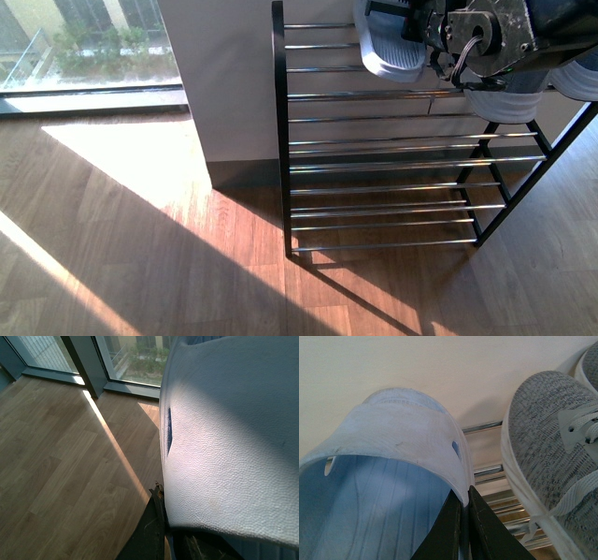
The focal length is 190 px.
What's the camera-distance offset of the grey sneaker at pixel (x=551, y=443) beyond the surface at (x=437, y=469)? Tell me briefly.
=> by 0.058 meters
Is the surface at (x=351, y=551) in excess of 0.05 meters from the lens? Return a boolean.
=> True
The surface at (x=388, y=414) vs the surface at (x=333, y=365), which is nearer the lens? Answer in a sentence.
=> I'd say the surface at (x=388, y=414).
Could you estimate how far the surface at (x=424, y=434) is from the camera? Tell me briefly.
=> Looks like 0.092 meters.
does the camera sit more than 0.09 meters from the surface at (x=374, y=372)
Return a boolean.
=> True
Distance from the grey sneaker at pixel (x=551, y=443) to the surface at (x=424, y=434)? Tell me briefly.
=> Estimated: 0.098 meters.
